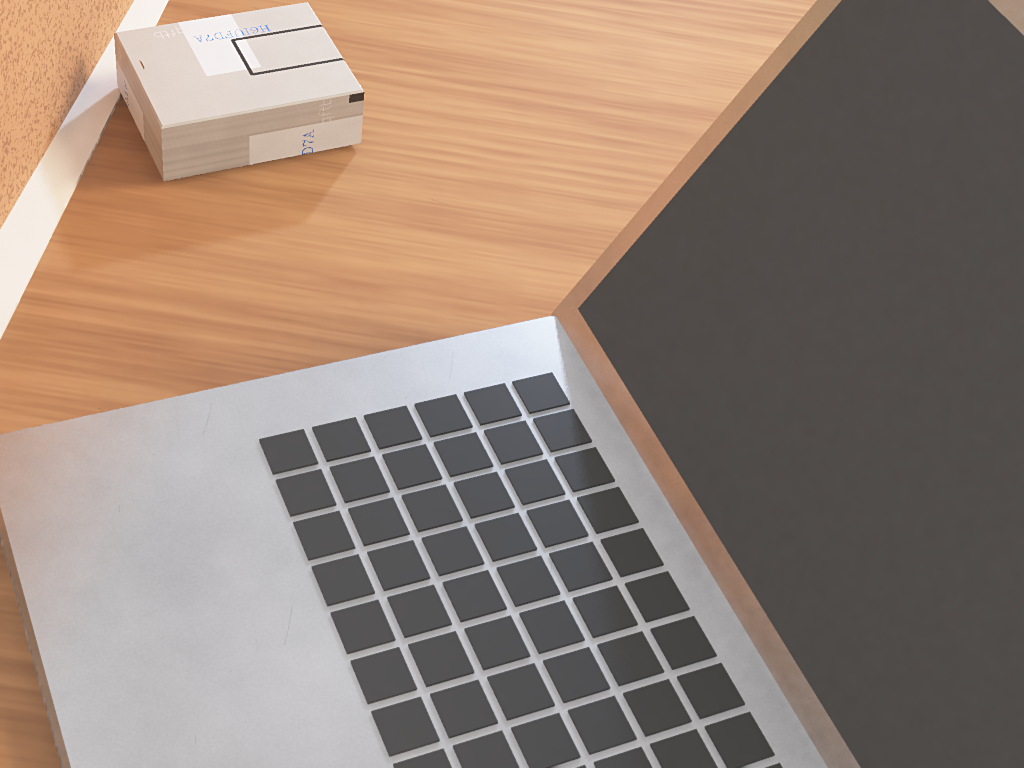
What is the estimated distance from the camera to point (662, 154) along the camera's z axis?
28.34 inches

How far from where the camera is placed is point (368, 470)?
55.9 cm

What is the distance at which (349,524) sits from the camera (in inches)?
21.40

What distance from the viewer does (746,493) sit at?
54.3 centimetres

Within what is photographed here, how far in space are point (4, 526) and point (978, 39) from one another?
0.344 metres

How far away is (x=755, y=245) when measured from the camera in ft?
1.838

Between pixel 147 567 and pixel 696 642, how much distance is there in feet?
0.579

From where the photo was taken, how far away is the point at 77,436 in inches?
21.88

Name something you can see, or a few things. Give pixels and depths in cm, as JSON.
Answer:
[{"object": "box", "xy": [237, 90], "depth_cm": 66.7}]

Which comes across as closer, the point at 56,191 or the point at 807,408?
the point at 807,408

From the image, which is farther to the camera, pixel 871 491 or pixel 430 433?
pixel 430 433

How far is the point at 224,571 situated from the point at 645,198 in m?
0.267

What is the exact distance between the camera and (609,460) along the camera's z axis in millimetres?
577

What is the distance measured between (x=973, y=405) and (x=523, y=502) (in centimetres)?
15.4

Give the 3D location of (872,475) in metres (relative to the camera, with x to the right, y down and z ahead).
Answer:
(0.112, 0.028, 0.509)

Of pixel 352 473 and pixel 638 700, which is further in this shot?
pixel 352 473

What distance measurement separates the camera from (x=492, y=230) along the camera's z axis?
67.2 cm

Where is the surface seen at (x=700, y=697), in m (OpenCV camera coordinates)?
(0.059, 0.098, 0.512)
